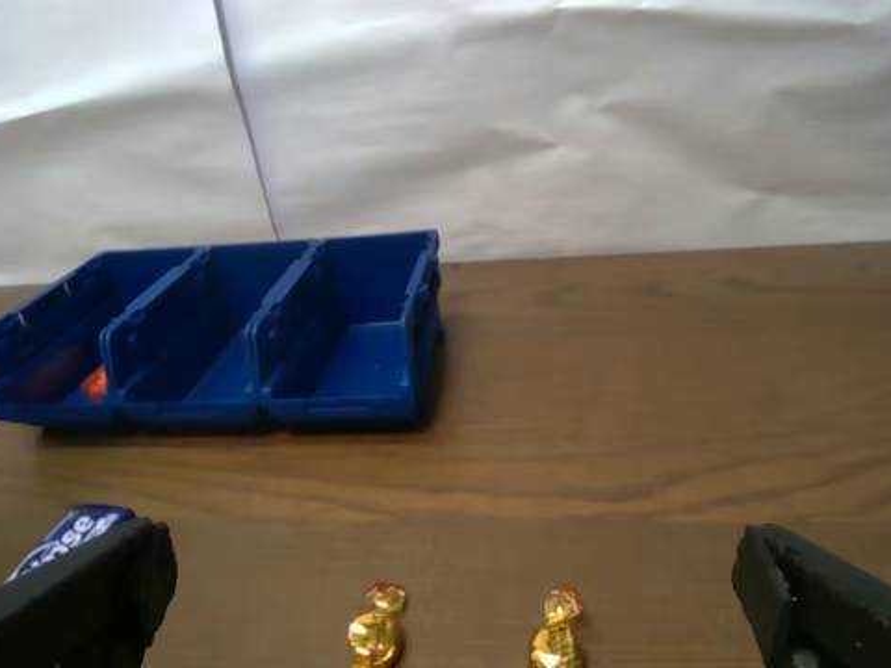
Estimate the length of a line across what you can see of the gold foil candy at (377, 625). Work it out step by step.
True span ≈ 2.1 cm
Opposite edges: (352, 624), (400, 626)
Span in pixels = sqrt((400 - 352)^2 + (626 - 624)^2) = 48 px
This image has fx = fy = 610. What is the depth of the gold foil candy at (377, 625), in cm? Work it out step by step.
Distance from the camera = focal length * true span / span in pixels = 610 * 2.1 / 48 = 26.7 cm
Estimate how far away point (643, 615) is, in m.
0.266
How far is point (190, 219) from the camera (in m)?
0.626
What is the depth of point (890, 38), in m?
0.474
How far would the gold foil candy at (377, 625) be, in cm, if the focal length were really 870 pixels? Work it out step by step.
Distance from the camera = focal length * true span / span in pixels = 870 * 2.1 / 48 = 38.1 cm
